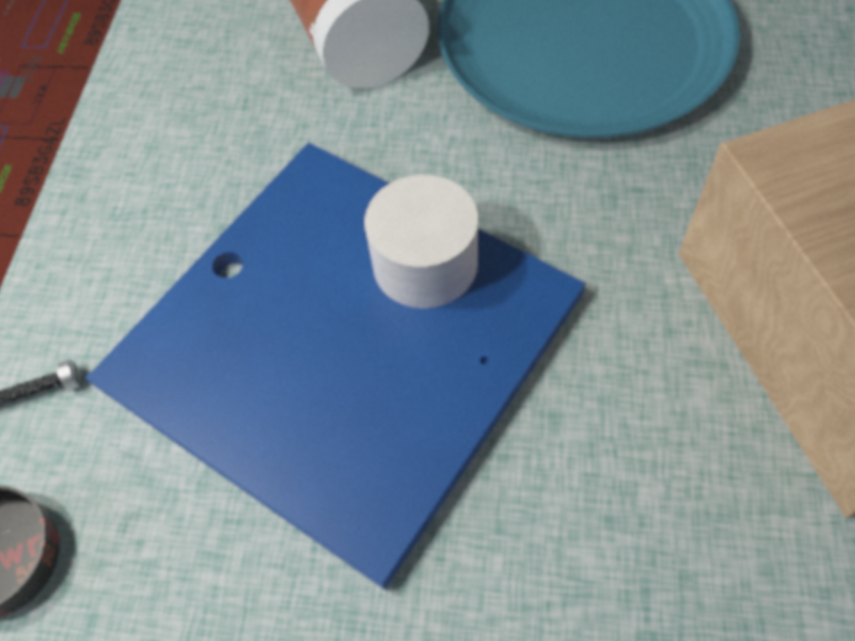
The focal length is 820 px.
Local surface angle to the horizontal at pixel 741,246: 90 deg
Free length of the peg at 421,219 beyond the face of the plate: 39 mm
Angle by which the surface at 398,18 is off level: 90 deg
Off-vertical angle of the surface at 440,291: 0 deg
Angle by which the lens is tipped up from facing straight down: 30 deg
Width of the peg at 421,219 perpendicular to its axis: 55 mm
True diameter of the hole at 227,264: 17 mm
